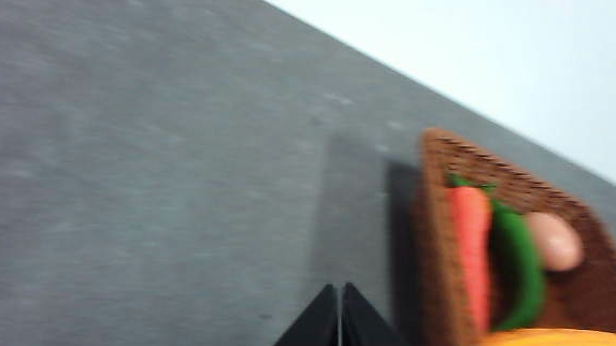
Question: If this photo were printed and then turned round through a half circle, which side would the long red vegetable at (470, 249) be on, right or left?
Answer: Left.

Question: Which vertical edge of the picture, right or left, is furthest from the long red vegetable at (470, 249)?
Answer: Left.

